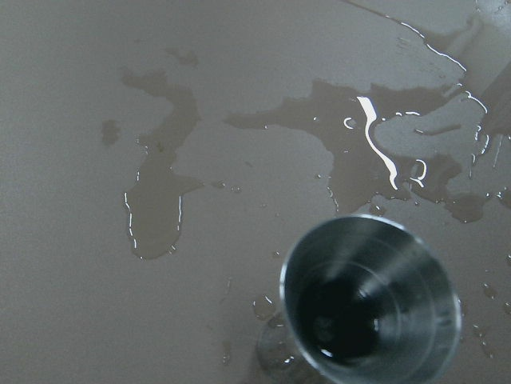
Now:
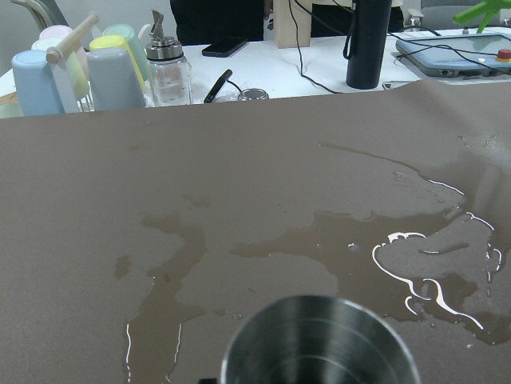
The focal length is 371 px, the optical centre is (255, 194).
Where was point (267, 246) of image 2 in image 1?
[264, 117]
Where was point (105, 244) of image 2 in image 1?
[86, 105]
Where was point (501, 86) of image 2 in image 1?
out of view
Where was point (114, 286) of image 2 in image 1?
[104, 153]
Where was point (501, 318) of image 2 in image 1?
[477, 200]
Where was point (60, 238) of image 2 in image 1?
[31, 95]
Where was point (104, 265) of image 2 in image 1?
[90, 129]
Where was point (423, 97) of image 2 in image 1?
out of view
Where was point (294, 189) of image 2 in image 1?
[291, 50]
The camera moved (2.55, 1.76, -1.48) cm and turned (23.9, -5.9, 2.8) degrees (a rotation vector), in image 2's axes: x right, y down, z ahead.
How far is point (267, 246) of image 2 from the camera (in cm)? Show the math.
Same point in image 1: (264, 117)
Lens distortion: small
Without the rotation = (264, 117) rotated by (-23.9, 5.9, -2.8) degrees = (303, 273)
Parallax in x = 303 - 267 = 36 px
Pixels from centre = 303 - 255 = 48 px
Depth = (focal length × move right - pixels from centre × move ahead) / parallax = (371 × 2.55 - 48 × (-1.48)) / 36 = (946.05 - (-71.04)) / 36 = 1017.09 / 36 = 28.3 cm
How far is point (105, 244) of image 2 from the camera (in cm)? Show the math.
Same point in image 1: (86, 105)
Lens distortion: small
Without the rotation = (86, 105) rotated by (-23.9, 5.9, -2.8) degrees = (131, 270)
Parallax in x = 131 - 105 = 26 px
Pixels from centre = 131 - 255 = -124 px
Depth = (focal length × move right - pixels from centre × move ahead) / parallax = (371 × 2.55 - (-124) × (-1.48)) / 26 = (946.05 - 183.52) / 26 = 762.53 / 26 = 29.3 cm
